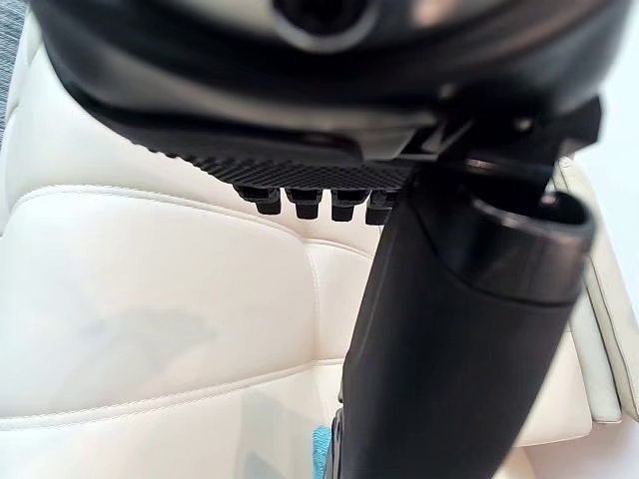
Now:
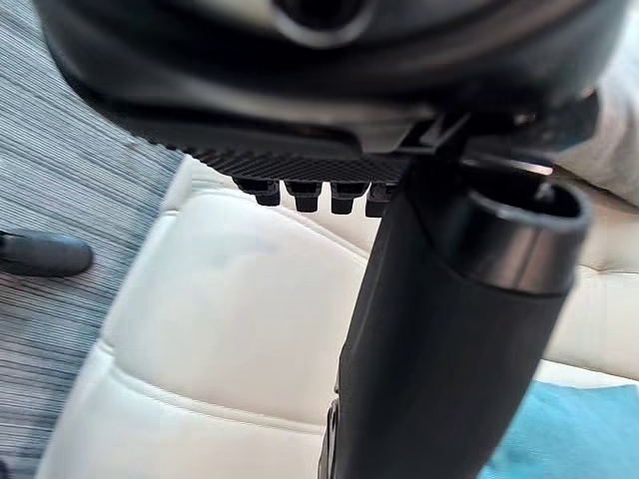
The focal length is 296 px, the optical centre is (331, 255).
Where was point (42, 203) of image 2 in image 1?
out of view
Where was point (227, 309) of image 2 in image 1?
hidden
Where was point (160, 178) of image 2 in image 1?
hidden
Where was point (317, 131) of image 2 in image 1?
on the gripper
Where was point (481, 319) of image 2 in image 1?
on the gripper
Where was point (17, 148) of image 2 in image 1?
out of view
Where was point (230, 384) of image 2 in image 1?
hidden
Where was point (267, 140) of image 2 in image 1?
on the gripper
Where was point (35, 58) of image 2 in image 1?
out of view
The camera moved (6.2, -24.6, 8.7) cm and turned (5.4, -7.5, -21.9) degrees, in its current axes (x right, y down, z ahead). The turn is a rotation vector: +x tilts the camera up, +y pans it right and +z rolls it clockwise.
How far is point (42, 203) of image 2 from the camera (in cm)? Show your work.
Match in image 1: out of view, so can't triangulate
Depth by eye ≈ 47.2 cm
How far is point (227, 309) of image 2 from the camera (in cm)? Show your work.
Match in image 1: hidden, so can't triangulate
Depth by eye ≈ 25.8 cm
